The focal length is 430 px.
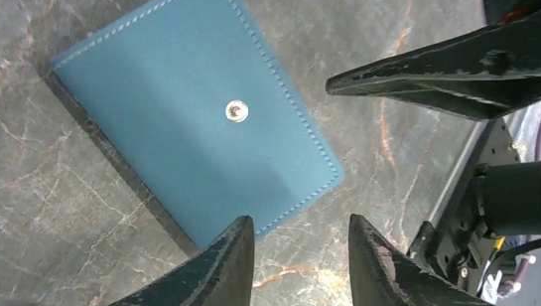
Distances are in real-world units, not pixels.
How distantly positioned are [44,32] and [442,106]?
6.78 inches

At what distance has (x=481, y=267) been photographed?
358mm

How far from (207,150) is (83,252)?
2.47 inches

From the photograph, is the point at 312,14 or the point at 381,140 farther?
the point at 381,140

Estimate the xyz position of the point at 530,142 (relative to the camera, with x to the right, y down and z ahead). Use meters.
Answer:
(0.301, -0.012, 0.473)

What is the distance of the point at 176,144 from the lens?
0.586 feet

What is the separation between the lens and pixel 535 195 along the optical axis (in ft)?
1.05

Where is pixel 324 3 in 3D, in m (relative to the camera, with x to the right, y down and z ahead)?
(0.036, -0.099, 0.286)

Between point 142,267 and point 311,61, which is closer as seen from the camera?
point 142,267

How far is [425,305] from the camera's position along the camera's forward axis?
0.07 meters

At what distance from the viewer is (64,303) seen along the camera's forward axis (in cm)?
16.5

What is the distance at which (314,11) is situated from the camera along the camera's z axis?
0.28 meters

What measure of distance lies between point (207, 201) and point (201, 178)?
1.0 centimetres

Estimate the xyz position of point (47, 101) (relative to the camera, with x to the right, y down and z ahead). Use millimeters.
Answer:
(-86, -19, 173)

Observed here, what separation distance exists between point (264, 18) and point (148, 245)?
0.14m

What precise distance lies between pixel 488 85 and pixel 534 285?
0.38m

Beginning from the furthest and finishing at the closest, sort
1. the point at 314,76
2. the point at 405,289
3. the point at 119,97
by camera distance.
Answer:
the point at 314,76, the point at 119,97, the point at 405,289

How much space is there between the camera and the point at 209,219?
0.612 ft

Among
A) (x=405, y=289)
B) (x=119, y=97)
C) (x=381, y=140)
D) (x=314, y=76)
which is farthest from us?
(x=381, y=140)

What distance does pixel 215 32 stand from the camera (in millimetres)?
176

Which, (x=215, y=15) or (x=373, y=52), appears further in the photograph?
(x=373, y=52)

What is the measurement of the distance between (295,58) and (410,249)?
0.16 metres

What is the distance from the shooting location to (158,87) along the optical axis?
174 millimetres
